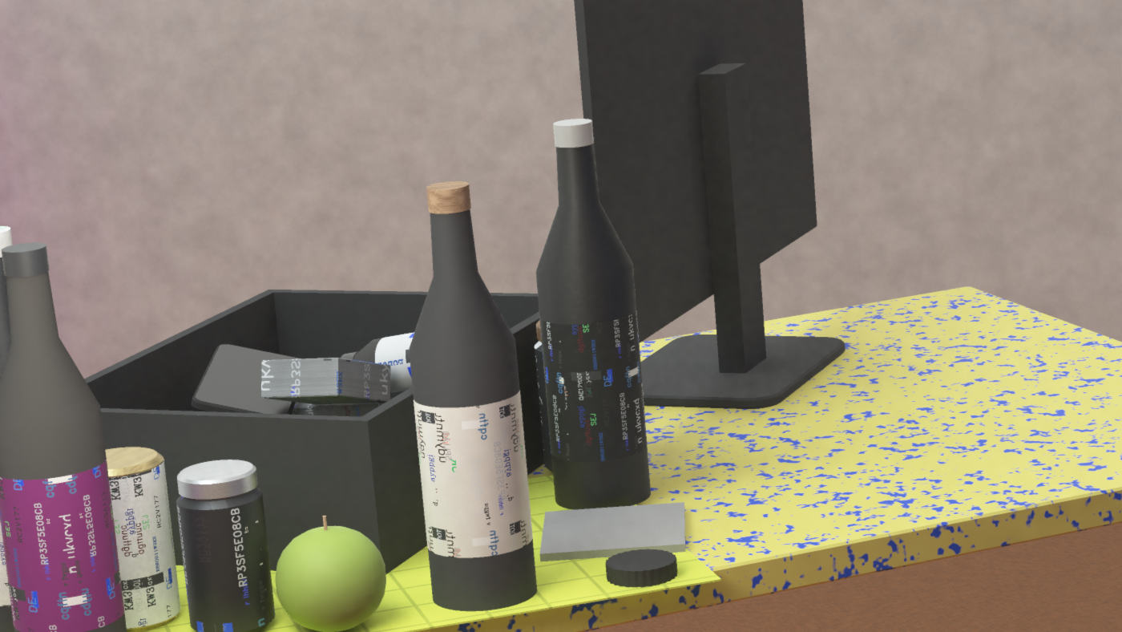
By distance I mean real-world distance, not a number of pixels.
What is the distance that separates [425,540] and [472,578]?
0.172 meters

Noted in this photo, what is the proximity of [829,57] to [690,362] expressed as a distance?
2.643 meters

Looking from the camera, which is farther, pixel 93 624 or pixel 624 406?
pixel 624 406

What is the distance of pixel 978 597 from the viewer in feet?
16.729

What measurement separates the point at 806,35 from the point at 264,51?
3.138 feet

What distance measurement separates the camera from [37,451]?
2.093m

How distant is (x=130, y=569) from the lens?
87.69 inches

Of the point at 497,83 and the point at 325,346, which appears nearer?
the point at 325,346

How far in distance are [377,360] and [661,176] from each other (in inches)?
12.20

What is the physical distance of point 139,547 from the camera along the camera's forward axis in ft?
7.305

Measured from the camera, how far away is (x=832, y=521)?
2370mm

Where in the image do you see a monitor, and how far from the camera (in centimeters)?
(704, 181), 276.5 centimeters

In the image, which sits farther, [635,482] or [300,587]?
[635,482]

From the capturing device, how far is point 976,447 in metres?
2.536

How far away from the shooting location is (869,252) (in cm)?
549.1

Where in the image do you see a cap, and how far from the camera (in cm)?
(641, 568), 225.2 cm

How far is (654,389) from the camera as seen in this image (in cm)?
276.2

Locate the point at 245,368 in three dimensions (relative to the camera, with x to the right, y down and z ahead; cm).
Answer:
(-25.9, 4.3, 257.0)

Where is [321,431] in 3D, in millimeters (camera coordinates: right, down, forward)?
(-177, 85, 2313)
